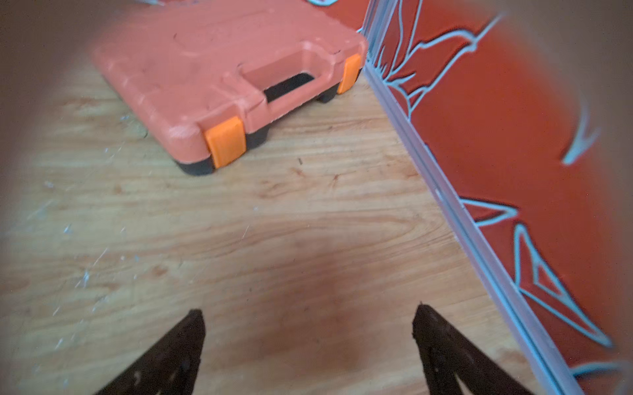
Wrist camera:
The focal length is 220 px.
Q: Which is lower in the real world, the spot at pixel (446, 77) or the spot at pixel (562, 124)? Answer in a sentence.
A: The spot at pixel (446, 77) is lower.
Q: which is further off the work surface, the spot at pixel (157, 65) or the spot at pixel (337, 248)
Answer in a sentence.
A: It's the spot at pixel (157, 65).
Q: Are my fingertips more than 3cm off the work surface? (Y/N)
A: Y
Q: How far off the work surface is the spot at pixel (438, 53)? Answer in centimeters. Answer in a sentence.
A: Its height is 5.2cm.
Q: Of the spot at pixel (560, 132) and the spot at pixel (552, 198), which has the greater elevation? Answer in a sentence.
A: The spot at pixel (560, 132) is higher.
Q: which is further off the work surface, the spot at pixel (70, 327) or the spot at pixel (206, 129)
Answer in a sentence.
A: It's the spot at pixel (206, 129).
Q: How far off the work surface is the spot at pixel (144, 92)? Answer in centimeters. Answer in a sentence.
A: It's 5.6cm up.
